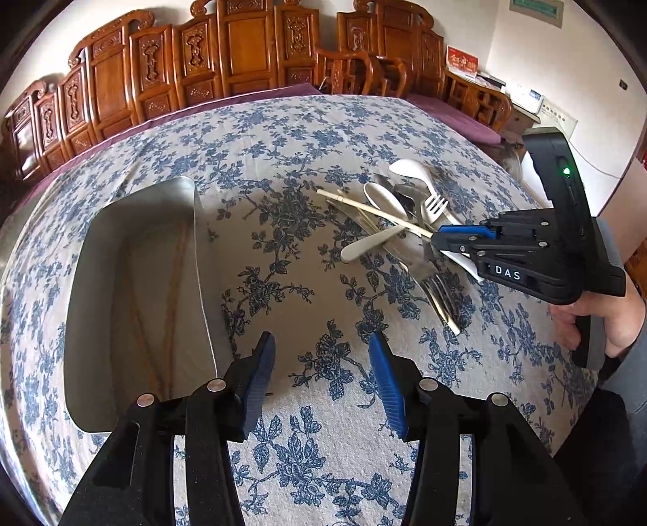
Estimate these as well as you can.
Is pixel (287, 249) more than 10 cm from where the picture was taken?
Yes.
distance from pixel (197, 217) to pixel (326, 221)? Give it in centimetres.
12.2 cm.
In the actual world, pixel (233, 375) is how far from pixel (287, 249)? Give it in centimetres.
14.8 cm.
Camera distance of pixel (461, 116)? Give it in centimetres.
88.0 cm.
Now find how far pixel (130, 384) is from pixel (461, 116). Give it in centimetres.
139.5 cm.
